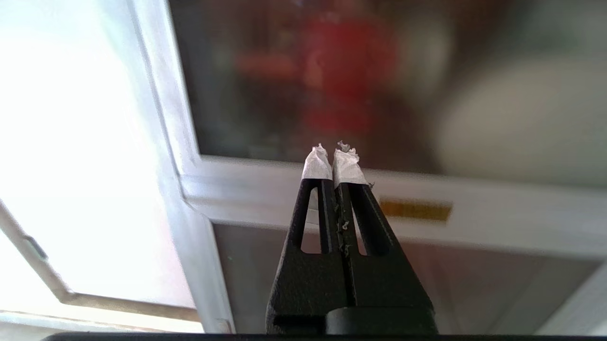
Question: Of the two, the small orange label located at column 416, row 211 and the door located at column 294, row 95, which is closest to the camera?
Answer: the door

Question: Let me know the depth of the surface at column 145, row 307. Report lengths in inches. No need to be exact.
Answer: 41 inches

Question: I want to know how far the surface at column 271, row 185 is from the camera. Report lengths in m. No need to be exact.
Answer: 0.39 meters

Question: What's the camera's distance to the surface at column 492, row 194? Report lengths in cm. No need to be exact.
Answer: 37 centimeters

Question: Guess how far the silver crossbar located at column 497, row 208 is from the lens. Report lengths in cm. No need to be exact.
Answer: 37 centimeters

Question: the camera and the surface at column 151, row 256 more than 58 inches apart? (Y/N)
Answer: N

